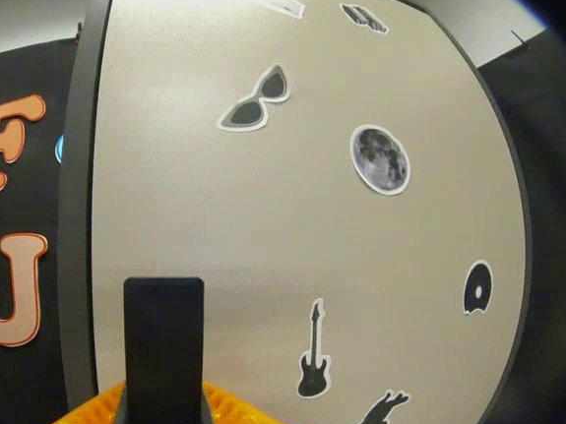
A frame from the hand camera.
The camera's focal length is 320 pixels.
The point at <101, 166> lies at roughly 13.8 centimetres from the camera.
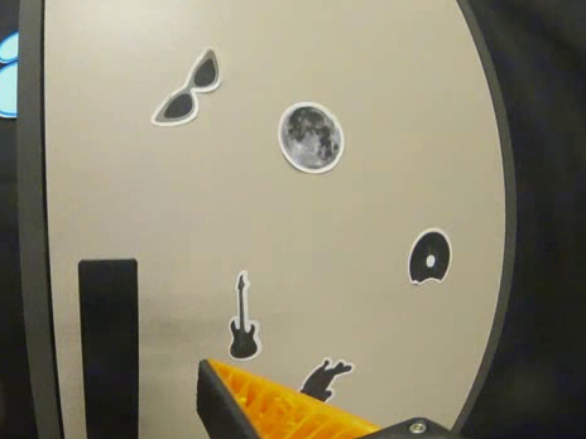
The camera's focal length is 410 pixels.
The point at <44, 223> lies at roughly 19.2 centimetres from the camera.
